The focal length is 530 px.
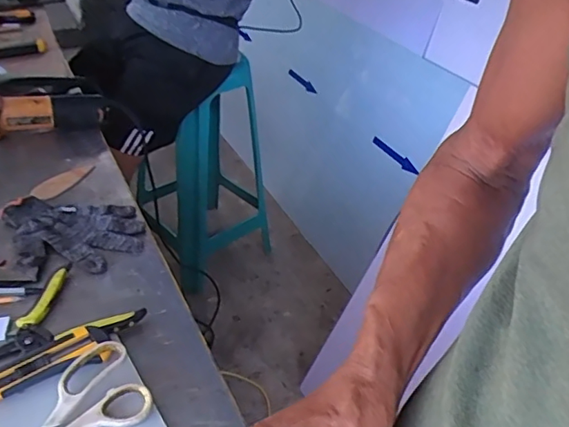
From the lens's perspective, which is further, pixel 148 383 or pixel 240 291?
pixel 240 291

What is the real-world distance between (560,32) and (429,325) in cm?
18.6

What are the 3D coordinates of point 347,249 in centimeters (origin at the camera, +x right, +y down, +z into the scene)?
(23.8, 13.7, 199.6)

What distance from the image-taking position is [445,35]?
1401 mm

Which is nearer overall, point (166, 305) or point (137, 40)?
point (166, 305)

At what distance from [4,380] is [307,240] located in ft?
4.93

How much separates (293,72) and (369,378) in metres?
1.66

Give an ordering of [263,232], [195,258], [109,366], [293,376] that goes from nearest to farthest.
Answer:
[109,366] < [293,376] < [195,258] < [263,232]

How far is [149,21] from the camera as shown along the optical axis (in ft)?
4.05

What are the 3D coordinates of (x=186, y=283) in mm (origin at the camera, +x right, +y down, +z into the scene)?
(-296, 212, 1595)

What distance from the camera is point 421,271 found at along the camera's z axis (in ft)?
1.16

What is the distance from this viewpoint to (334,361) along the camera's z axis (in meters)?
1.29

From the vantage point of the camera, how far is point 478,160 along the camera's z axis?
15.69 inches

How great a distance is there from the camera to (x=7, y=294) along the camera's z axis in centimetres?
61.6

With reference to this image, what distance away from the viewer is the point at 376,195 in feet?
6.66

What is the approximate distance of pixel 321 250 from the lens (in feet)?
6.44

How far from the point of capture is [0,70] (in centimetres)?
104.9

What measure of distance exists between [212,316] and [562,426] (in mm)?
1421

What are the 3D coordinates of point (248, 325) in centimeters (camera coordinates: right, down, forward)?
(-10.8, 34.0, 160.0)

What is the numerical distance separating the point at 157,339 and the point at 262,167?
1359 mm

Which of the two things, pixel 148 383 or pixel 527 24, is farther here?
pixel 148 383

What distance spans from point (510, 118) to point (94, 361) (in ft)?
1.48

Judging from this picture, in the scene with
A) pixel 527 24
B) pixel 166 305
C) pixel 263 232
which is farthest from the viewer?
pixel 263 232
